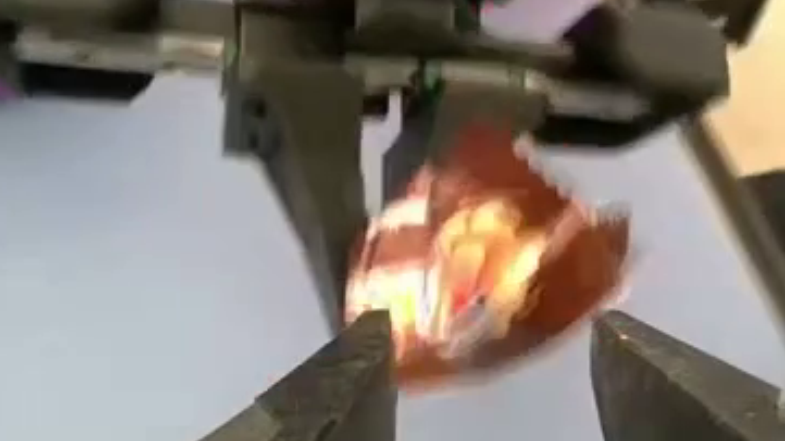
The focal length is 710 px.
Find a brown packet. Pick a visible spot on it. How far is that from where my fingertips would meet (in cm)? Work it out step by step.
Where the fingertips would meet: at (494, 356), depth ≈ 11.0 cm
Brown packet: at (490, 266), depth ≈ 13.0 cm
Forward = object depth - fingertip depth = 13.0 - 11.0 = 2.0 cm
Right of the fingertips ≈ 0.1 cm
Down from the fingertips ≈ -1.3 cm
Distance = sqrt(forward^2 + right^2 + down^2) = sqrt(2.0^2 + 0.1^2 + (-1.3)^2) = 2.4 cm
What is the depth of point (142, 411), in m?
0.285
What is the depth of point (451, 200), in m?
0.141
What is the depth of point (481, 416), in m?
0.286
